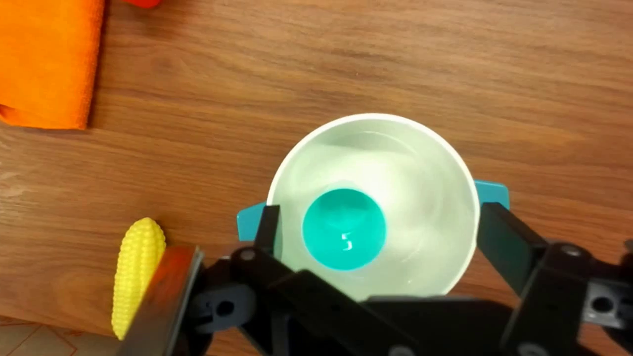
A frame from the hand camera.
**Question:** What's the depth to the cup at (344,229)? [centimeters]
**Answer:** 23.0

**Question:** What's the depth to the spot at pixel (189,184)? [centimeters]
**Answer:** 28.6

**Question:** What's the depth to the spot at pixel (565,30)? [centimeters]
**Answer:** 25.9

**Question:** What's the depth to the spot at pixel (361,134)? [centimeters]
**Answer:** 25.6

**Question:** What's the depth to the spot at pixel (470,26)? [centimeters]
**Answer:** 26.2

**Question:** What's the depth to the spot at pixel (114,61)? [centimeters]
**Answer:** 27.9

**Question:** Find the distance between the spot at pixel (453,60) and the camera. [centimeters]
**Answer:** 26.5

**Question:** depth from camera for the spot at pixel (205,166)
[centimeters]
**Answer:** 28.4

